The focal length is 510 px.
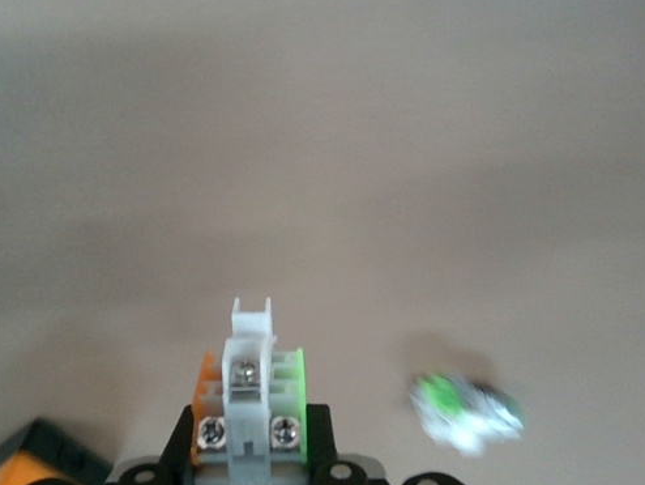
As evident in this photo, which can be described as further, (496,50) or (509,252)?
(509,252)

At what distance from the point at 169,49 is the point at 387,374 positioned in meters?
0.241

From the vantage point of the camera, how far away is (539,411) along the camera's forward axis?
1.242 ft

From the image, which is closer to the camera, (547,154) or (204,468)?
(204,468)

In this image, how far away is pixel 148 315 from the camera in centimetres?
30.0

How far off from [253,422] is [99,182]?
0.182m

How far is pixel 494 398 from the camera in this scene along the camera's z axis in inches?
13.57

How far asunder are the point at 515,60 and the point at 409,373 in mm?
203

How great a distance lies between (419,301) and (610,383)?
0.168 meters

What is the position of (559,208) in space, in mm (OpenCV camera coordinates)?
(136, -20, 299)

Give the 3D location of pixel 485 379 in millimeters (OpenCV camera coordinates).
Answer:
(112, 95, 357)

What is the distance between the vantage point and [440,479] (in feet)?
0.366

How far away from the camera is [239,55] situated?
9.36 inches

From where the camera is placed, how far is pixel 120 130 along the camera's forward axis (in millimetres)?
247

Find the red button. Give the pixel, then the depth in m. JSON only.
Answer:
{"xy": [248, 395], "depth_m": 0.127}

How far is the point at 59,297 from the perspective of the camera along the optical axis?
28.7cm

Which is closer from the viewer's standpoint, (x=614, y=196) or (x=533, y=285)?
(x=614, y=196)

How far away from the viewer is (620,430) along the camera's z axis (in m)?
0.399
